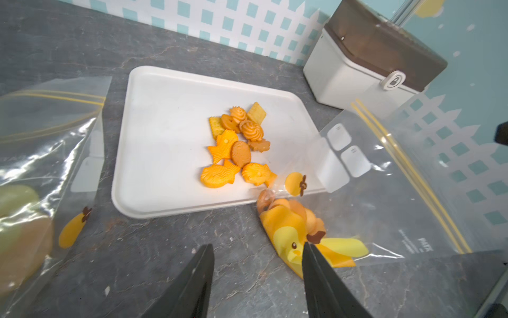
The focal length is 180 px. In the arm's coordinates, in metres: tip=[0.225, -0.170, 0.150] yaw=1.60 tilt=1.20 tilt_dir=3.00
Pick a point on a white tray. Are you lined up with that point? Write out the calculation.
White tray: at (172, 100)
Where the gripper would land if lowered straight down: (207, 285)
Error right in the picture ≈ -0.108 m
Error up in the picture ≈ 0.256 m
Picture right, in the arm's axes = (cos(yaw), sin(yaw)) = (cos(1.60), sin(1.60)) = (-0.029, 1.000)
Picture up, in the arm's axes = (-sin(yaw), cos(yaw)) = (-1.000, -0.029)
Move = error right · picture right + error up · picture up = -0.108 · (-0.029, 1.000) + 0.256 · (-1.000, -0.029) = (-0.253, -0.115) m
Goal = tip + move = (0.225, -0.170) + (-0.253, -0.115) = (-0.028, -0.285) m
Distance to move = √((-0.253)² + (-0.115)²) = 0.278 m
Lined up (within 0.02 m)? 0.278 ≥ 0.02, so no
